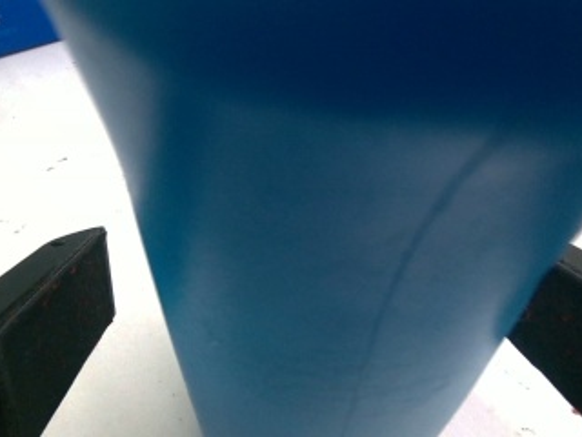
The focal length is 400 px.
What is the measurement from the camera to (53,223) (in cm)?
20.7

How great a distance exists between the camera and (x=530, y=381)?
0.539 ft

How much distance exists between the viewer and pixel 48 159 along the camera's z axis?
244mm

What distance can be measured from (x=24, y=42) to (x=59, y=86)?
87 mm

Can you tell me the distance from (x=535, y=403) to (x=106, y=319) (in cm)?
16.1

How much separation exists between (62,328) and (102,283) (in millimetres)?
16

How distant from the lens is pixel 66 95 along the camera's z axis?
298 millimetres

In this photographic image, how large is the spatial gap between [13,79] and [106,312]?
0.328 meters

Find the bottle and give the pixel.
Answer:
(350, 182)

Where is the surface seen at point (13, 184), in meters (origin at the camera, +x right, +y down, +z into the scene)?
(-0.168, -0.020, 0.226)

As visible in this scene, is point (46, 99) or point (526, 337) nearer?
point (526, 337)

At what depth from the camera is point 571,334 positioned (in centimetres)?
7.5

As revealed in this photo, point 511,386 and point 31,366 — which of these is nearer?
point 31,366

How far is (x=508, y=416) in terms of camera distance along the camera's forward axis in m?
0.155

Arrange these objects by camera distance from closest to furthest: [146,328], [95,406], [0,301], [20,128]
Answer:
[0,301] → [95,406] → [146,328] → [20,128]

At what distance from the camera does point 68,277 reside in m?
0.072

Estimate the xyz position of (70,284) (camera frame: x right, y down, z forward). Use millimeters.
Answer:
(-42, 13, 73)

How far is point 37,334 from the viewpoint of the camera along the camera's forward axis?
6.4 centimetres
